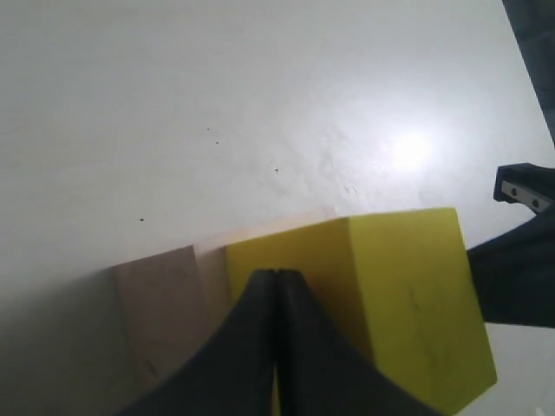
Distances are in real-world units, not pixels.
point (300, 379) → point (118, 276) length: 15 cm
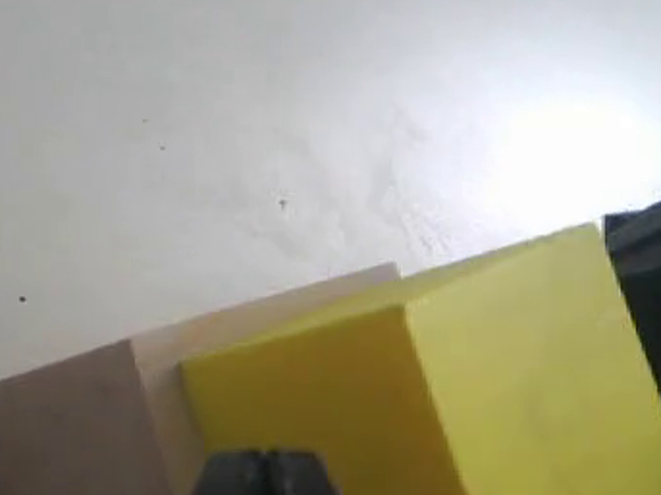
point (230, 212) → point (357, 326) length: 17 cm
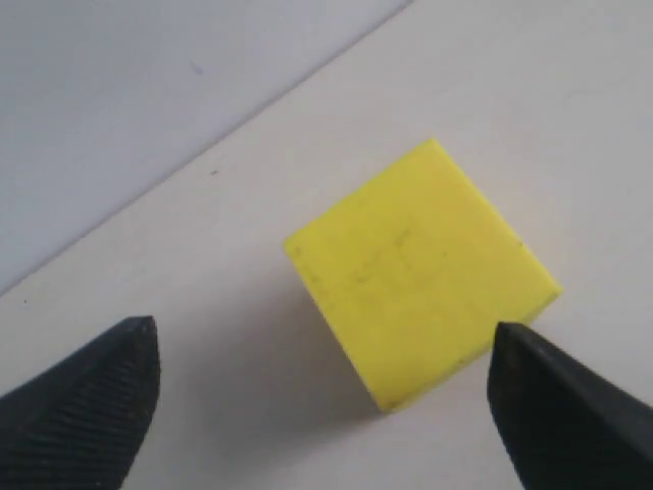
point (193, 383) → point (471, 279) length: 13 cm
